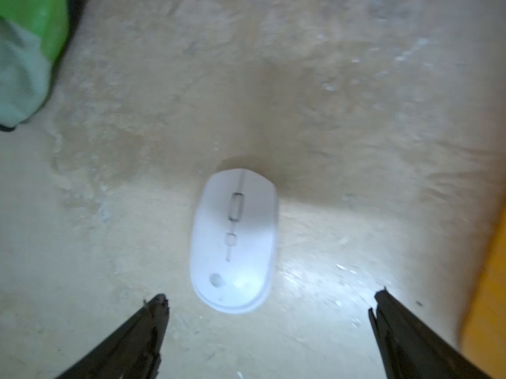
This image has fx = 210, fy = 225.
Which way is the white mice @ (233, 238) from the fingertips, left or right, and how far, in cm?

Left by 2.7 cm.

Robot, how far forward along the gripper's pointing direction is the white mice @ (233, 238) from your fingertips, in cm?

~4.7 cm.

